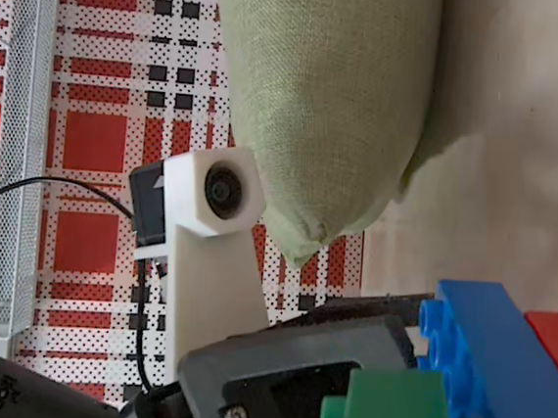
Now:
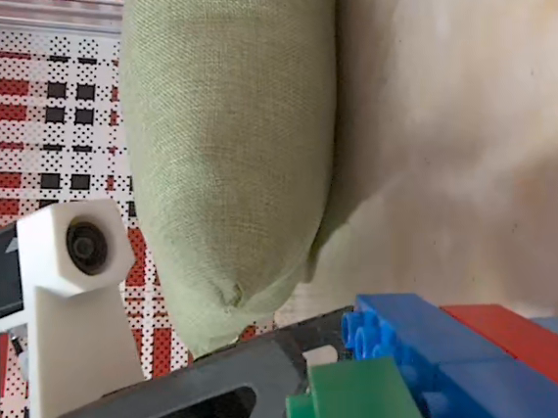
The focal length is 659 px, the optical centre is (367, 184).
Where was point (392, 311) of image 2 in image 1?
[470, 317]
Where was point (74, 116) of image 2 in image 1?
[181, 9]
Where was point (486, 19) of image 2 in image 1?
out of view
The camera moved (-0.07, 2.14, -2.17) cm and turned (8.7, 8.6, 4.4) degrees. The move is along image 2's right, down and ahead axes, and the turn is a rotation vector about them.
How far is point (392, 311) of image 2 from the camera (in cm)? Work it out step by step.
Same point in image 1: (470, 317)
Lens distortion: small, but non-square pixels can throw off triangulation
Estimated depth: about 17.6 cm
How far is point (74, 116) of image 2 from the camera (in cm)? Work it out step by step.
Same point in image 1: (181, 9)
Lens distortion: small, but non-square pixels can throw off triangulation
Estimated depth: about 83.4 cm
